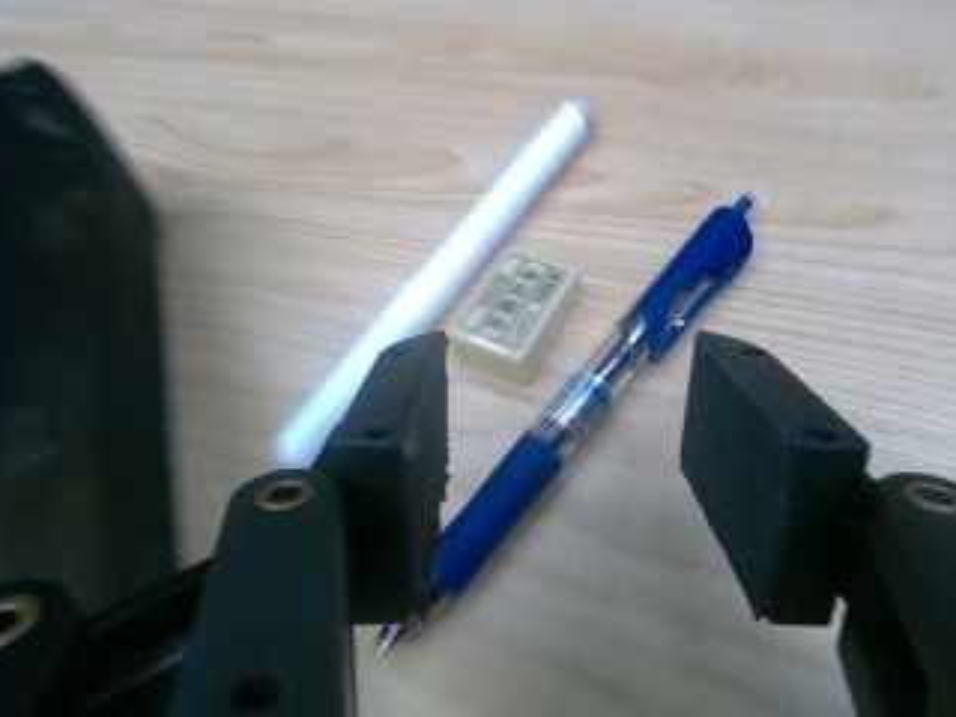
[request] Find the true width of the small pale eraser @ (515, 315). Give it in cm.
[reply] I'd put it at 2.4cm.
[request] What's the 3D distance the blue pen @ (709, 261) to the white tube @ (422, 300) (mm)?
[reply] It comes to 77mm.
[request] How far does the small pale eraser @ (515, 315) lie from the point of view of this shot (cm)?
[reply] I'd say 16.5cm.
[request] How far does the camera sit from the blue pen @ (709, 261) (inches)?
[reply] The camera is 6.7in from the blue pen @ (709, 261).
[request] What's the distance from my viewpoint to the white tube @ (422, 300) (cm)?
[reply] It's 17.5cm away.
